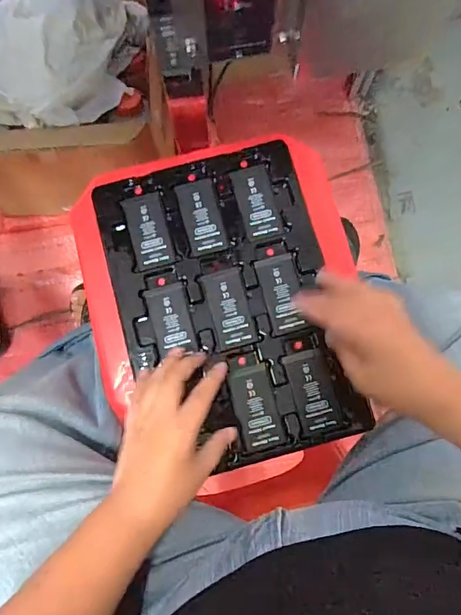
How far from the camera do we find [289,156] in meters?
0.51

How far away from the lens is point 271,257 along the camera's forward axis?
0.49 m

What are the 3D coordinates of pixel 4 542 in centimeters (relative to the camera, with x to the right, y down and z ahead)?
(-18.8, 19.5, 37.1)

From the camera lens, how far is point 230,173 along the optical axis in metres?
0.50

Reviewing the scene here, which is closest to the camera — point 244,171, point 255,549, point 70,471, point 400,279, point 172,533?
point 255,549

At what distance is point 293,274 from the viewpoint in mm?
485

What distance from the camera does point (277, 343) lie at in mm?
472

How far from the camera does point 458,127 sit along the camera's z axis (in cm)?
105.1

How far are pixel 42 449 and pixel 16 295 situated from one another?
57.4 cm

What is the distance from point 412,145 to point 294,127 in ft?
0.92

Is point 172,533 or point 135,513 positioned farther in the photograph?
point 172,533

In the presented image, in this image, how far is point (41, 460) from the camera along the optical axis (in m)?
0.44

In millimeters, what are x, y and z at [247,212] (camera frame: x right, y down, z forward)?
(19, -106, 497)

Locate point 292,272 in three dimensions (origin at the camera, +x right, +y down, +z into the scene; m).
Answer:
(0.067, -0.038, 0.485)

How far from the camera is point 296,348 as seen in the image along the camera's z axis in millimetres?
472

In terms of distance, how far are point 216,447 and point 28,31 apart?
0.65 metres

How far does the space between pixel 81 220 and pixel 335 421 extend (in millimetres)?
353

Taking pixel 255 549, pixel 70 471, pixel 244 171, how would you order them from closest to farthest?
pixel 255 549, pixel 70 471, pixel 244 171

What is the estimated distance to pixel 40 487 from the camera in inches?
15.98

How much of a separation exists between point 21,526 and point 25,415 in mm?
120

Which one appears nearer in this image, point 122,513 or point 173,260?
point 122,513

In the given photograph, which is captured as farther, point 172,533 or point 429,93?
point 429,93
